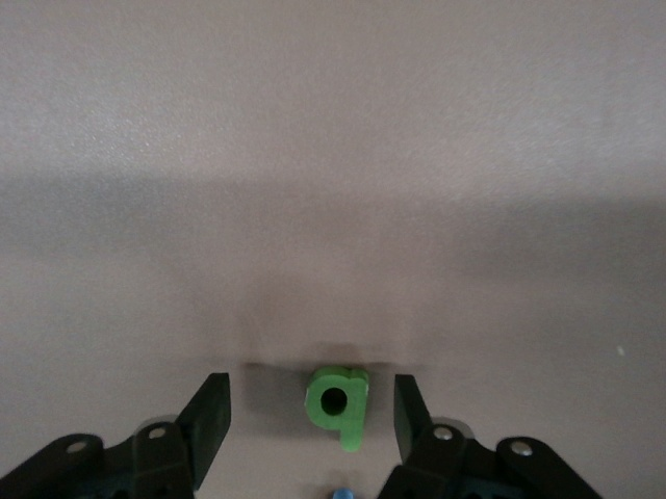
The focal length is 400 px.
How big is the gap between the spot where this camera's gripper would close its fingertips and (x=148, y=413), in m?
0.068

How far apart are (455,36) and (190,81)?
9.5 centimetres

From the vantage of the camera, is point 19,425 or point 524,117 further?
point 19,425

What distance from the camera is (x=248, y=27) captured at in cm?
14.1

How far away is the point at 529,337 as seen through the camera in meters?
0.158

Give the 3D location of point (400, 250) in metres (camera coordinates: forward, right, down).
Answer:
(0.154, 0.024, -0.002)

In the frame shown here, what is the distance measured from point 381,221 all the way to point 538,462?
3.51 inches

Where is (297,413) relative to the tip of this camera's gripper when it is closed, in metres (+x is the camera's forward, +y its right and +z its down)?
(0.002, -0.006, 0.004)

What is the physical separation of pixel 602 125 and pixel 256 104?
0.125 meters

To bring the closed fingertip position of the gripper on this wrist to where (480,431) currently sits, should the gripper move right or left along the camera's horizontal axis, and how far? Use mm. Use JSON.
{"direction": "right", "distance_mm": 70}

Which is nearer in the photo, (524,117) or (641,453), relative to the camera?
(524,117)

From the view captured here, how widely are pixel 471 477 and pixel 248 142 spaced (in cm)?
12.7

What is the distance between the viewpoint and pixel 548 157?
14.7cm

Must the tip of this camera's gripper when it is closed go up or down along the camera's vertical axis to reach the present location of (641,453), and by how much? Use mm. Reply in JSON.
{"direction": "down", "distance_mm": 21}

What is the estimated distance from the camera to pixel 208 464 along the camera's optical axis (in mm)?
131

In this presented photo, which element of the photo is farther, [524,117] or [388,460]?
[388,460]

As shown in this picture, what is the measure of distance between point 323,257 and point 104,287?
0.287ft

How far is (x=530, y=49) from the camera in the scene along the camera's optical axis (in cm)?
14.0

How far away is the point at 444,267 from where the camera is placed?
154 mm

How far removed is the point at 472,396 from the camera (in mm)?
163

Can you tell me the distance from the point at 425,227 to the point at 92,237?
0.128m

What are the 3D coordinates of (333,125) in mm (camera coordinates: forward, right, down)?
(146, -1, -47)

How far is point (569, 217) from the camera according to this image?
5.91 inches

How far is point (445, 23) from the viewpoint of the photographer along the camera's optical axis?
0.457 feet

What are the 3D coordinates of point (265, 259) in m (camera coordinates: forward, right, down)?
(0.155, -0.027, 0.002)
